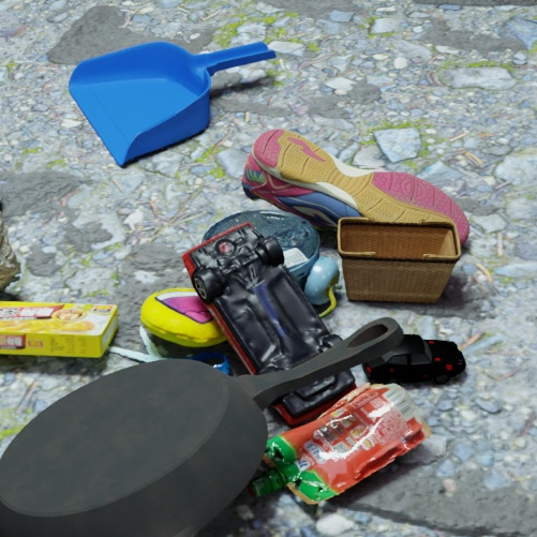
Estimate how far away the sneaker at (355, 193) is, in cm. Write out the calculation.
Opposite edges: (246, 158), (467, 239)
Physical span across the view ≈ 24.9 cm
Span in the image = √((467 − 246)² + (239 − 158)²) = 235 px
Focal length ≈ 980 px
Depth = focal length × physical span / span in the image = 980 × 24.9 / 235 = 103.8 cm
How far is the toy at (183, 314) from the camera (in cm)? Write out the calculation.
Opposite edges: (140, 319), (215, 319)
Physical span across the view ≈ 7.1 cm
Span in the image = 215 − 140 = 75 px
Depth = focal length × physical span / span in the image = 980 × 7.1 / 75 = 92.8 cm
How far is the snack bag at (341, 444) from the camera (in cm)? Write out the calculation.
Opposite edges: (253, 494), (413, 401)
Physical span across the view ≈ 15.1 cm
Span in the image = √((413 − 253)² + (494 − 401)²) = 185 px
Depth = focal length × physical span / span in the image = 980 × 15.1 / 185 = 80.0 cm
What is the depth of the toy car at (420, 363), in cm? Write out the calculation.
Opposite edges: (363, 364), (466, 366)
Physical span across the view ≈ 9.1 cm
Span in the image = √((466 − 363)² + (366 − 364)²) = 103 px
Depth = focal length × physical span / span in the image = 980 × 9.1 / 103 = 86.6 cm
